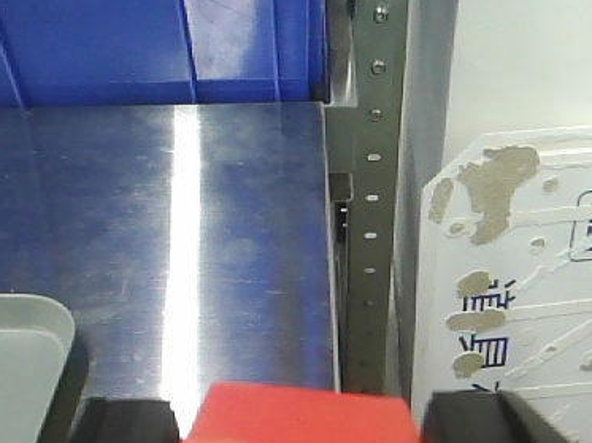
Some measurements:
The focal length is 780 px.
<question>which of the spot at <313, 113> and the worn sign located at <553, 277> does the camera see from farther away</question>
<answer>The worn sign located at <553, 277>.</answer>
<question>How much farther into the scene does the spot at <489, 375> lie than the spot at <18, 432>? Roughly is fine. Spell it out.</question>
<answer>Seventy centimetres.</answer>
